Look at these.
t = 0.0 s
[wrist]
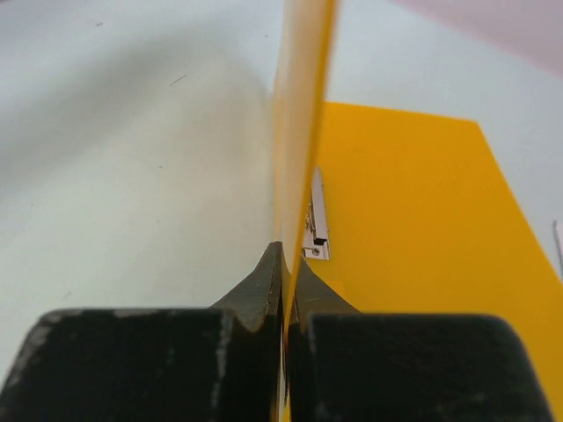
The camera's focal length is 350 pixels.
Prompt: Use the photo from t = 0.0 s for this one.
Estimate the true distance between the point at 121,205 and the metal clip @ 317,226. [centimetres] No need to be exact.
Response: 16 centimetres.

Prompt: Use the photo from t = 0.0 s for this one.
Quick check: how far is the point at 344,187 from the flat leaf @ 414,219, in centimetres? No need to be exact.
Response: 7 centimetres.

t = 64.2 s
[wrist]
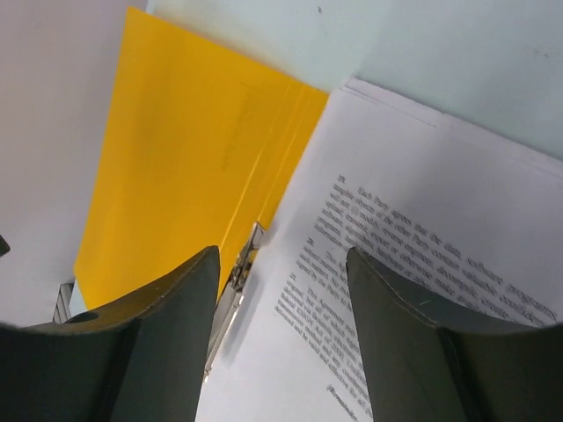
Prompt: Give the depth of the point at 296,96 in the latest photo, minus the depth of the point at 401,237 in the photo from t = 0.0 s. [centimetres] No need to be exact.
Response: -10 centimetres.

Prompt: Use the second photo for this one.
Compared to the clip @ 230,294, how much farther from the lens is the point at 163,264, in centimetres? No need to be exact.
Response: 7 centimetres.

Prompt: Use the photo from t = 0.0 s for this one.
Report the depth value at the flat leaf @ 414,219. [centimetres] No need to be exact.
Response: 30 centimetres.

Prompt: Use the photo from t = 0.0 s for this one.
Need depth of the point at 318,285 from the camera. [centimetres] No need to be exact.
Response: 10 centimetres.

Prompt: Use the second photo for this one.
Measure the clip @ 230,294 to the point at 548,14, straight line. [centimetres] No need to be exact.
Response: 19 centimetres.

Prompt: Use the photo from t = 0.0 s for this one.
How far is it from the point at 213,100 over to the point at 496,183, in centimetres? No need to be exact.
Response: 30 centimetres.

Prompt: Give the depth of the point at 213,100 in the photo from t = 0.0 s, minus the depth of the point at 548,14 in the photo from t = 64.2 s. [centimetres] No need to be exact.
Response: 24 centimetres.

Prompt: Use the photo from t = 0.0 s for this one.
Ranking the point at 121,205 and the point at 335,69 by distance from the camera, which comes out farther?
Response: The point at 335,69.

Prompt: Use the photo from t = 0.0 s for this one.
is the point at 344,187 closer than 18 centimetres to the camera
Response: No.

